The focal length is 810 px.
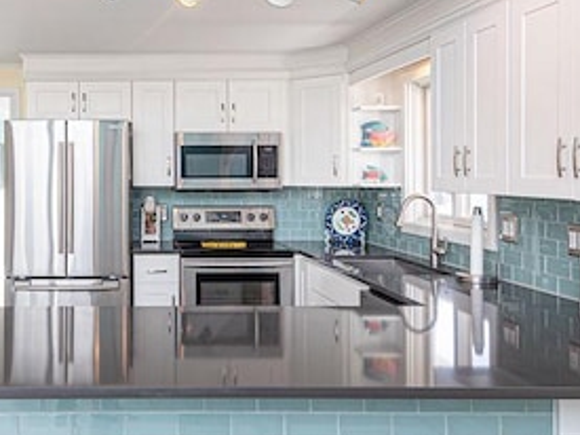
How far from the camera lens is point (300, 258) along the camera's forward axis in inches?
189

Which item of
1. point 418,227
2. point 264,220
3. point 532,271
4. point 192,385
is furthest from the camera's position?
point 264,220

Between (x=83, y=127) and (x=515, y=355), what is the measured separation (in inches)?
120

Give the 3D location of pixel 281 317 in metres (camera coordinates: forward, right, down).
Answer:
(2.69, -0.03, 0.33)

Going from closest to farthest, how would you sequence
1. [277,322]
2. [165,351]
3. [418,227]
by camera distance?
[165,351] → [277,322] → [418,227]

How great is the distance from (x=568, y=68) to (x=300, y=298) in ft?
8.54

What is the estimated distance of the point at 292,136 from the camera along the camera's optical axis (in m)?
5.11

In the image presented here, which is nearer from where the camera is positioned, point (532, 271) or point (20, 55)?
point (532, 271)

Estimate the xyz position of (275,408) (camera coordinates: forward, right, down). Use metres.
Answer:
(2.15, -0.04, 0.49)

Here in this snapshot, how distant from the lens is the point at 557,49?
258 centimetres

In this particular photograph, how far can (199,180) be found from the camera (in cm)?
499

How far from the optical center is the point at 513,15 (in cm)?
285

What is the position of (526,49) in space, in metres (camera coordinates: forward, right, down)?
(2.77, 0.77, -0.56)

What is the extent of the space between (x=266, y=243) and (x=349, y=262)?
1.08 meters

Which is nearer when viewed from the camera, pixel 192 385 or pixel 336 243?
pixel 192 385

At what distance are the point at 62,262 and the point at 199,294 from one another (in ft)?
2.71

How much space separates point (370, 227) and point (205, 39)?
165 cm

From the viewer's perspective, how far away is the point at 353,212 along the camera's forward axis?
5.16 metres

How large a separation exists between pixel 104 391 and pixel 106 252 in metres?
2.90

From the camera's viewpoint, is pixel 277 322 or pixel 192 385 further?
pixel 277 322

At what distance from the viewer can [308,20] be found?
390 centimetres

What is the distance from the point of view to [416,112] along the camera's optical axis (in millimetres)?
4590

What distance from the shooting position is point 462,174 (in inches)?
130
